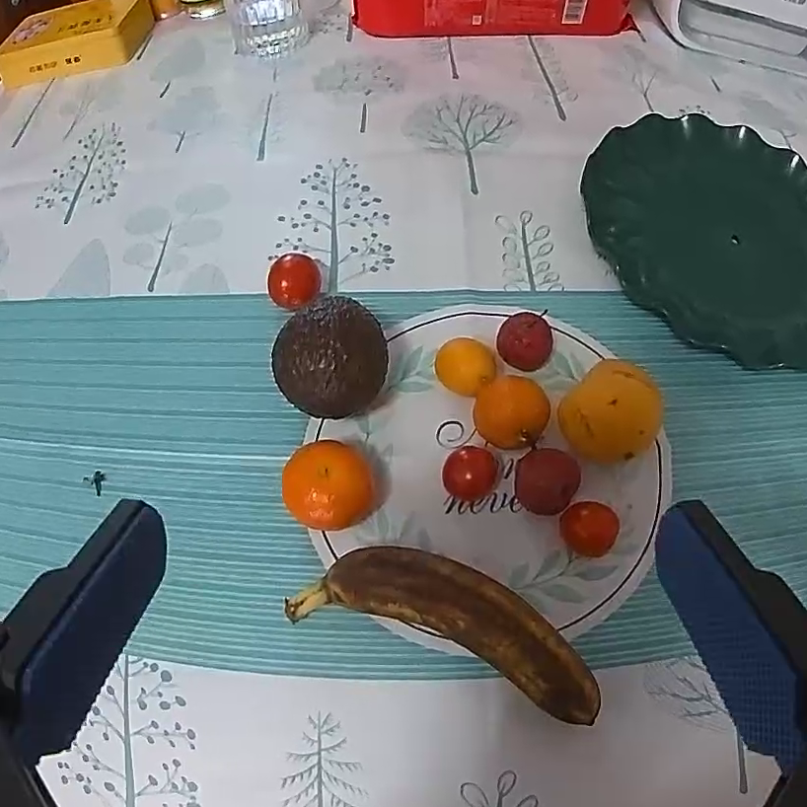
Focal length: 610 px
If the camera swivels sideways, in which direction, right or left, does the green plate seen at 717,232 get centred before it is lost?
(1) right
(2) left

1

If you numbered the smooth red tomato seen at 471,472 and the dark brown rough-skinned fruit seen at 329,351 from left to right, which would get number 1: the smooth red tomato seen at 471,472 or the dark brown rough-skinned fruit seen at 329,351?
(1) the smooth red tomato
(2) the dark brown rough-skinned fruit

2

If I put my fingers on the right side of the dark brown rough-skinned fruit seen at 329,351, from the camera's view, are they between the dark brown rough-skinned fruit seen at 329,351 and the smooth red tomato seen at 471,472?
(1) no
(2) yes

2

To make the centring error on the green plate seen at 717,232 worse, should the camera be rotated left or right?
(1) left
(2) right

1

